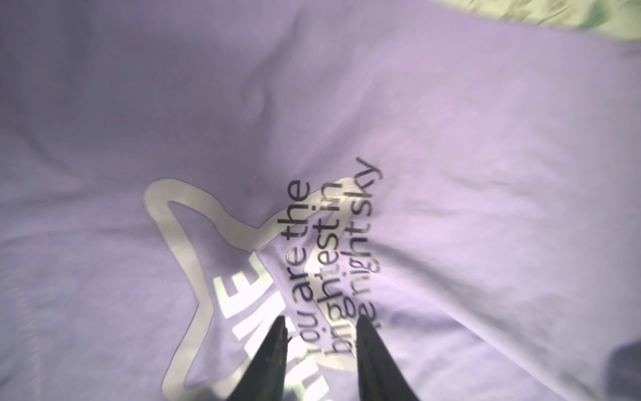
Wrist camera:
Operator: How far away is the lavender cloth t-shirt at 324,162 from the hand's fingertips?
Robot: 9.0 centimeters in a straight line.
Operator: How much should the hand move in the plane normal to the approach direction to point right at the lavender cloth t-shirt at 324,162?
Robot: Shift 0.4 centimeters to the right and 4.3 centimeters up.
